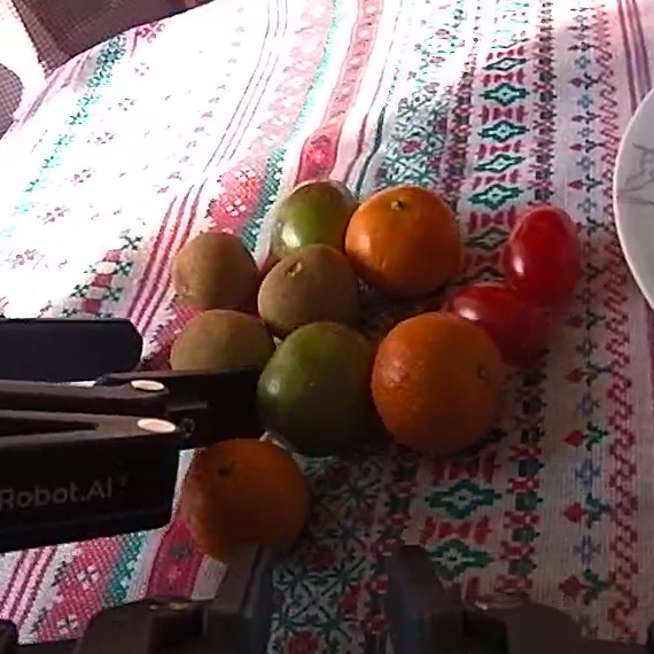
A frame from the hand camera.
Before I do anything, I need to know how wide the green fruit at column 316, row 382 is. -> 27 millimeters.
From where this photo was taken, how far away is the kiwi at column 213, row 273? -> 255 millimeters.
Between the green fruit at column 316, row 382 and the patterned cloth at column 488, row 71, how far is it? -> 160 millimeters.
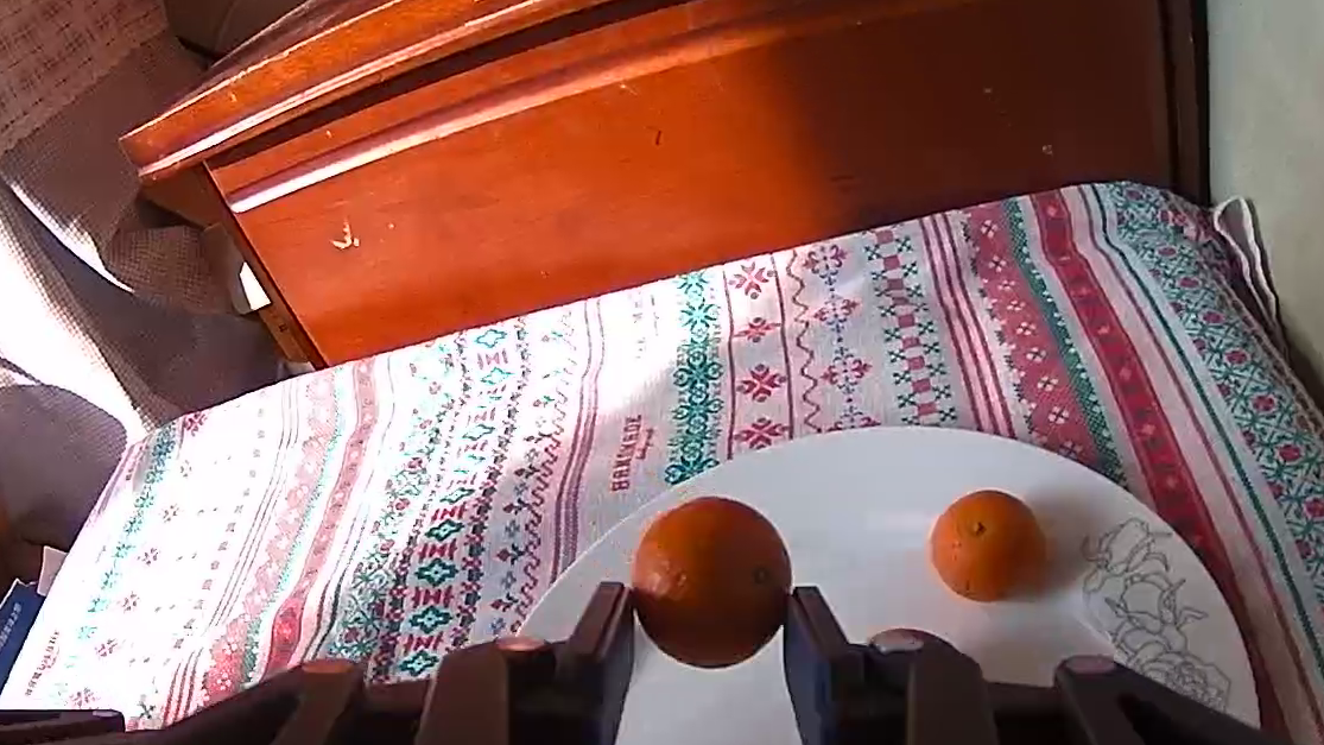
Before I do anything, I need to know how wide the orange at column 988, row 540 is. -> 29 millimeters.
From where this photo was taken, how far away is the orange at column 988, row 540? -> 216 millimeters.
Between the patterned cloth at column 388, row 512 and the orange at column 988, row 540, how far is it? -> 237 millimeters.
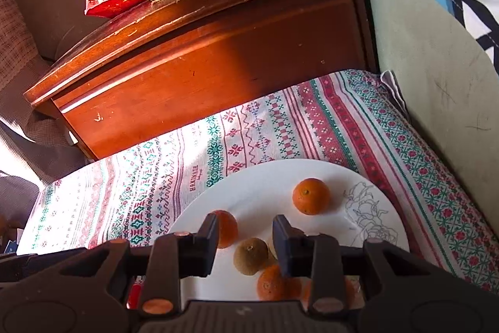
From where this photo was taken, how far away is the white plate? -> 264 millimeters.
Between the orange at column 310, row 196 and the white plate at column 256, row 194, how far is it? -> 61 millimeters.
